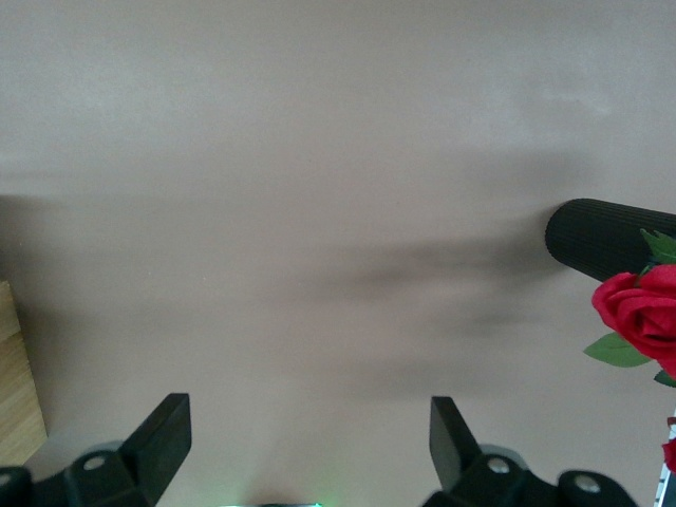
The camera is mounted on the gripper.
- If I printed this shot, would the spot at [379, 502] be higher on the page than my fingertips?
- No.
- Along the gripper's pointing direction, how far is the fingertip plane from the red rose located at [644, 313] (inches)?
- 2.6 in.
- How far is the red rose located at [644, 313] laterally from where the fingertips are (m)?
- 0.183 m to the right.
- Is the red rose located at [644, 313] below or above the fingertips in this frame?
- Above.
